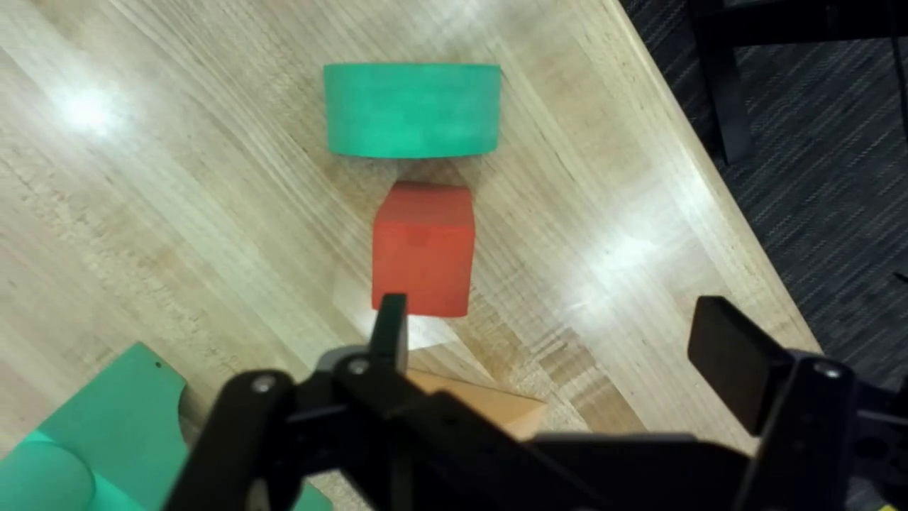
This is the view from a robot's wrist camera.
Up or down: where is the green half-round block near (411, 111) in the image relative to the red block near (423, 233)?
up
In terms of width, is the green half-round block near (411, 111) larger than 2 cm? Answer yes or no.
yes
